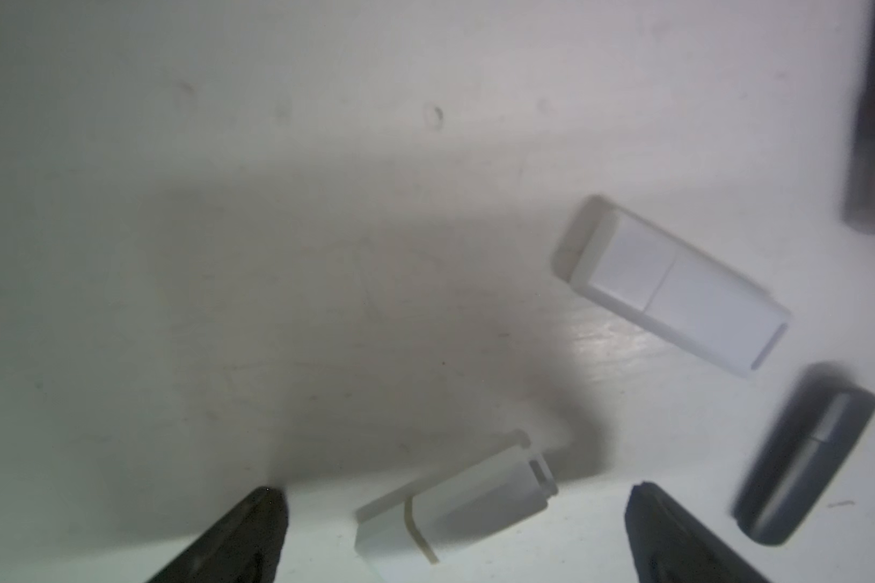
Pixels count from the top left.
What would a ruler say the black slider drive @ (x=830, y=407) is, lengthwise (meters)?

The overall length of the black slider drive @ (x=830, y=407) works out to 0.05m.

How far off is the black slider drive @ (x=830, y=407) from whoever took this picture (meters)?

From the lens, the black slider drive @ (x=830, y=407) is about 0.10m away.

